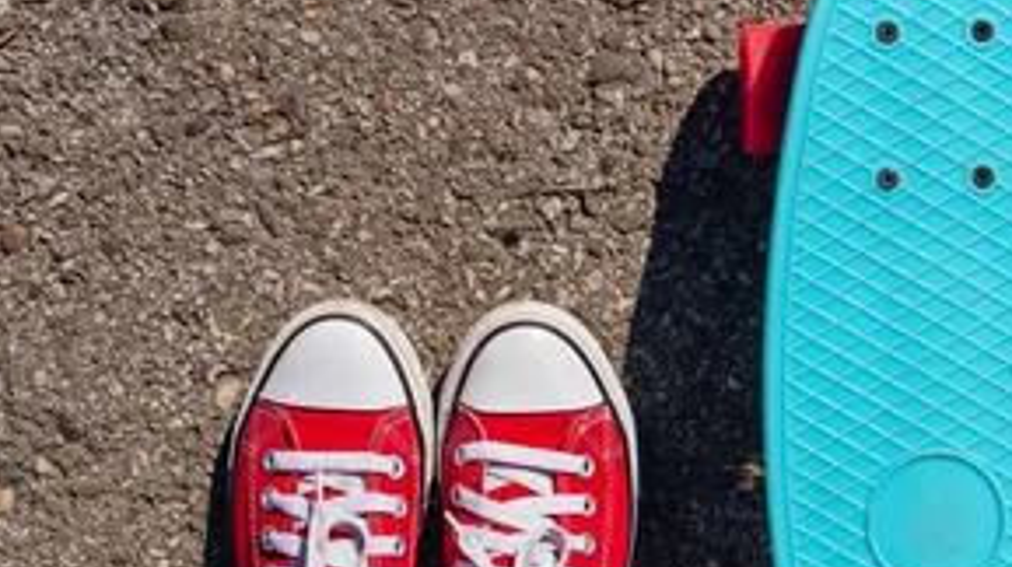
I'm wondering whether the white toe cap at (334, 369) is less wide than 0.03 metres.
nope

